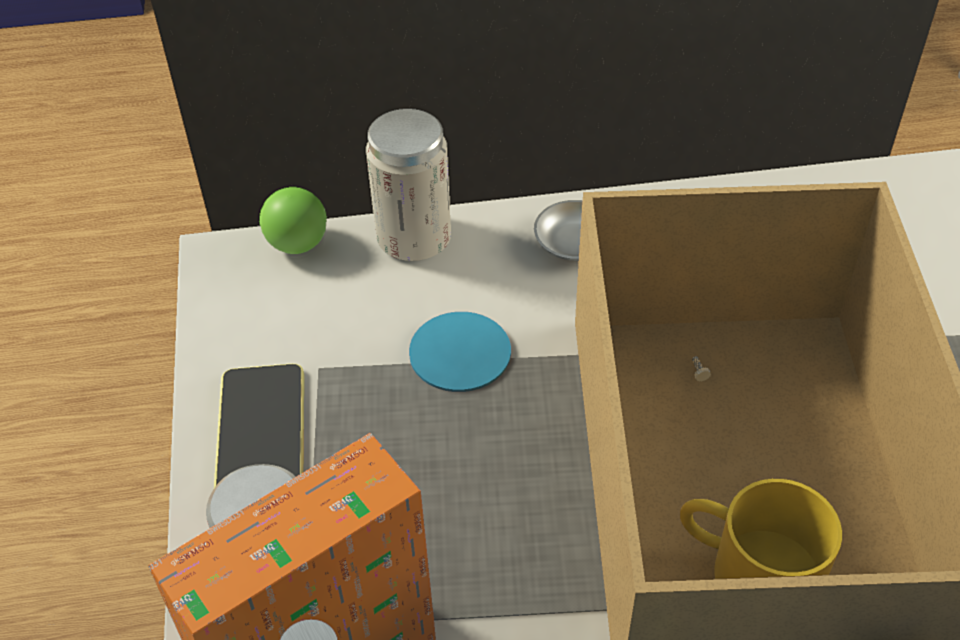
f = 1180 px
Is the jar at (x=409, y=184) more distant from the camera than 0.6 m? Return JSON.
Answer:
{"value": true}
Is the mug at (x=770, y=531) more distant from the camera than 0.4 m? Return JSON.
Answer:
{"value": true}
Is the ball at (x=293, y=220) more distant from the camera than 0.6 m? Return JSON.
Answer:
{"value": true}
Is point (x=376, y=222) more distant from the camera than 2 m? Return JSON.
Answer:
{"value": false}
